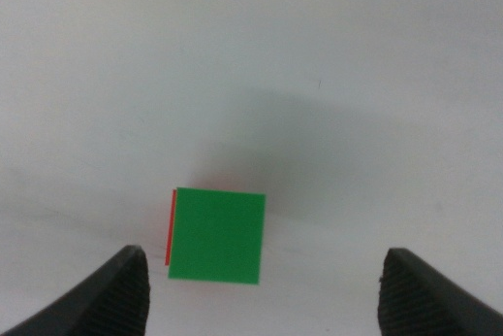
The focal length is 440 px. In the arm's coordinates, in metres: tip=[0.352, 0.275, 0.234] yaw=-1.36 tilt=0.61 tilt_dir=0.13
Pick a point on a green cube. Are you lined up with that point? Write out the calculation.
Green cube: at (218, 219)
Spot straight below the gripper: (240, 280)
Error right in the image: about -0.012 m
Error up in the image: about 0.032 m
Image right, in the arm's axes = (cos(yaw), sin(yaw)) = (cos(-1.36), sin(-1.36)) = (0.209, -0.978)
Image up, in the arm's axes = (-sin(yaw), cos(yaw)) = (0.978, 0.209)
Move = error right * image right + error up * image up = -0.012 * (0.209, -0.978) + 0.032 * (0.978, 0.209) = (0.029, 0.018) m
Target = tip + move = (0.352, 0.275) + (0.029, 0.018) = (0.381, 0.293) m
Length of the move = sqrt(0.029^2 + 0.018^2) = 0.034 m
Lined up (within 0.02 m)? 0.034 >= 0.02, so no
